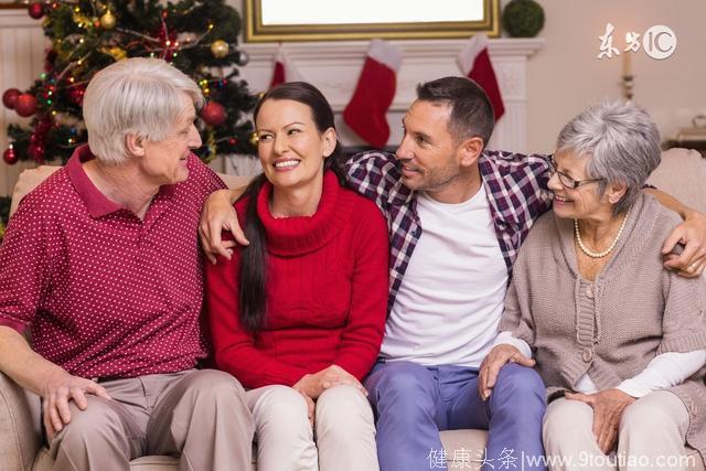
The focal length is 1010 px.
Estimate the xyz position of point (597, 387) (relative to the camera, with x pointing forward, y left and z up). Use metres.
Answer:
(2.24, -0.54, -0.34)

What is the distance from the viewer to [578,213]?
2260 millimetres

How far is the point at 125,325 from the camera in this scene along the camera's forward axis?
7.18 ft

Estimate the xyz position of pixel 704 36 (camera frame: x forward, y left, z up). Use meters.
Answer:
(4.93, -1.71, 0.97)

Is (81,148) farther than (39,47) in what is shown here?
No

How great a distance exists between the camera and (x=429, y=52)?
4.86 m

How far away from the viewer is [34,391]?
6.62ft

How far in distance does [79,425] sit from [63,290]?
367mm

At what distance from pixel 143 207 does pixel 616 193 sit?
1052 mm

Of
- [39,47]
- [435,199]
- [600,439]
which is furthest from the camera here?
[39,47]

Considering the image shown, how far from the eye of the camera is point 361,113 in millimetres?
4816

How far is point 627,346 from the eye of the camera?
2.25 metres

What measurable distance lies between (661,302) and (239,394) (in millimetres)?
948

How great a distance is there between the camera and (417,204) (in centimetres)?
244

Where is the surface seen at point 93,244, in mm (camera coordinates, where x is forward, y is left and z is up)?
(2166, 555, -19)

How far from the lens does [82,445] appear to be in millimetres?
1896

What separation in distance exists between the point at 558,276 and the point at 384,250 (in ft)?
1.33

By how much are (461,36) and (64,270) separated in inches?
123

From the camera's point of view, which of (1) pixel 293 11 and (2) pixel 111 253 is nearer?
(2) pixel 111 253

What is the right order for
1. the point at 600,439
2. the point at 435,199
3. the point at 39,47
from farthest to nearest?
the point at 39,47
the point at 435,199
the point at 600,439

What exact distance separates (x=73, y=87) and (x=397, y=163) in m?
1.83

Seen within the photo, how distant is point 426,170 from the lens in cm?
237

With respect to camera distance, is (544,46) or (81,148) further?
(544,46)
